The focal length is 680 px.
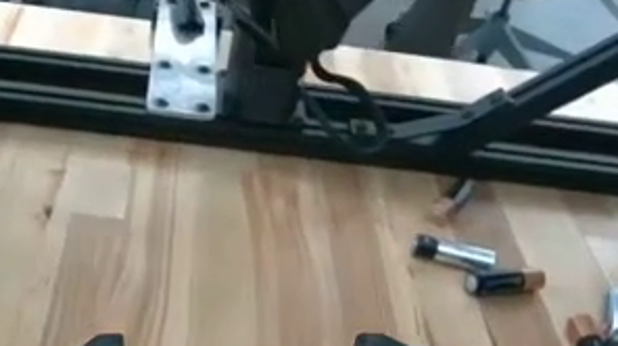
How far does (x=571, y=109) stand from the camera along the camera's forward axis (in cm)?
63.3

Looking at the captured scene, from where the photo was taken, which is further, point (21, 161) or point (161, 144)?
point (161, 144)

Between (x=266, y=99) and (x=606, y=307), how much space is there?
253mm

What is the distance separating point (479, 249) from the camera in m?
0.448

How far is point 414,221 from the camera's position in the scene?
18.75 inches

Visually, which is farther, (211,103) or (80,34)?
(80,34)

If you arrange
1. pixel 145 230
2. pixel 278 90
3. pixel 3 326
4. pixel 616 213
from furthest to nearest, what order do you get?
pixel 616 213 > pixel 278 90 > pixel 145 230 > pixel 3 326

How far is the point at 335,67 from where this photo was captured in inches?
24.00

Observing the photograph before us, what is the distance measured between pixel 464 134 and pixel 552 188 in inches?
3.52

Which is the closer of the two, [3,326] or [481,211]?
[3,326]

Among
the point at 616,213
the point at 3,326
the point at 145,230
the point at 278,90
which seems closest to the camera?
the point at 3,326

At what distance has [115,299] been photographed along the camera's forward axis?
1.176 feet

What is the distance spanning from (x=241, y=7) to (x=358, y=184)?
14.9cm

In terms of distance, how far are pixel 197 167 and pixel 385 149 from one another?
0.455 feet

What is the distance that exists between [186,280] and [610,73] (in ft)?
1.013

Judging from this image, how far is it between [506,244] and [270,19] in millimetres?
216

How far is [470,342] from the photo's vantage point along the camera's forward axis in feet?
1.307

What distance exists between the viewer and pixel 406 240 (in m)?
0.458

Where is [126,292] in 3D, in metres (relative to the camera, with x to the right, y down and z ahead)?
(-0.102, 0.067, 0.364)

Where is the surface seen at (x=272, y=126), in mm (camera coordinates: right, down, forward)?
(-28, -33, 494)

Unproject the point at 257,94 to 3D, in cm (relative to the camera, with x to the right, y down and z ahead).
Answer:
(-3.7, -5.4, 47.9)

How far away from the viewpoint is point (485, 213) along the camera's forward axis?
19.73 inches

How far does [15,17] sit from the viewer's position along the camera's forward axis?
56.4 cm
